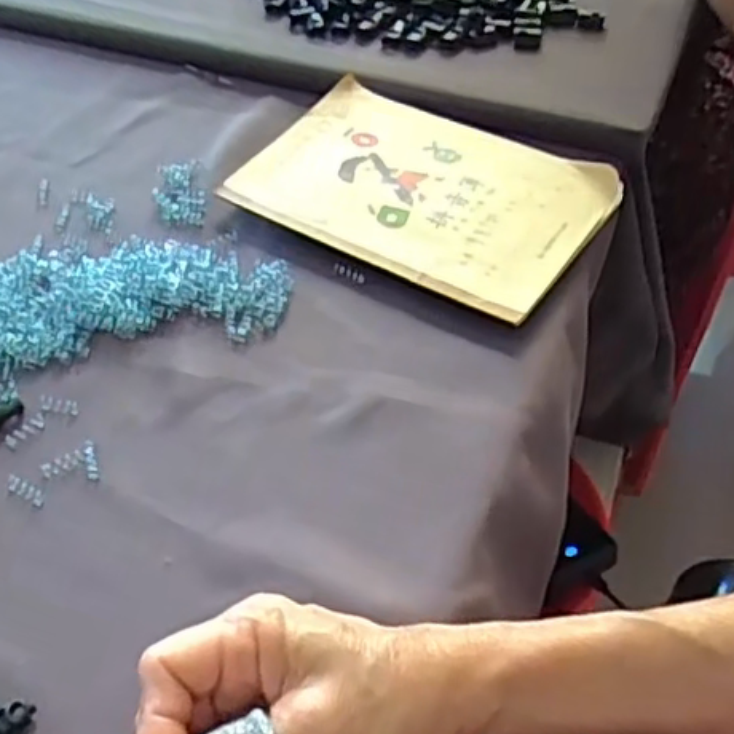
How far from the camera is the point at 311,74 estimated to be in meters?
0.666

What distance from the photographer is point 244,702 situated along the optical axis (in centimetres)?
32.5

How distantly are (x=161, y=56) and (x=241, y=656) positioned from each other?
1.721 ft

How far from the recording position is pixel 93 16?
73.1 centimetres

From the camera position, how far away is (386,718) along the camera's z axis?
12.29 inches

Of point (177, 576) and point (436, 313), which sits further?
point (436, 313)

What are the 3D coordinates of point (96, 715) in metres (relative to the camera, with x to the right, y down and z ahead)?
(-0.106, 0.136, 0.370)

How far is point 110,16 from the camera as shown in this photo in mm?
725

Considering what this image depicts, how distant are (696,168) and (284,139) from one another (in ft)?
1.322

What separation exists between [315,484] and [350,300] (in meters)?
0.125

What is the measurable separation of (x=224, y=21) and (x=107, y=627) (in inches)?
19.33

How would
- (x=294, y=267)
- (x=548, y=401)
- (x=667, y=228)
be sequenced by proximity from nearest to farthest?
(x=548, y=401) → (x=294, y=267) → (x=667, y=228)

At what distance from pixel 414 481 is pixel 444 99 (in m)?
0.302

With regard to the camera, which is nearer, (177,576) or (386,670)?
(386,670)

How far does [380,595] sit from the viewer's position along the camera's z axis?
403mm

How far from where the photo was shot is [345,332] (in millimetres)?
502

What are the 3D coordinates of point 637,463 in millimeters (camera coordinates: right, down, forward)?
(292, 103, 1029)

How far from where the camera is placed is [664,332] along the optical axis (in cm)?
78.4

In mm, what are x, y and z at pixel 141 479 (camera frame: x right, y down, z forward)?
(-108, 53, 443)

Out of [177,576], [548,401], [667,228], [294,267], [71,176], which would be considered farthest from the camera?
[667,228]

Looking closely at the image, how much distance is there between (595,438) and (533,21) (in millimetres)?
405

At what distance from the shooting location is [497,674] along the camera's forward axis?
32.6 centimetres

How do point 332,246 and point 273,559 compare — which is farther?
point 332,246
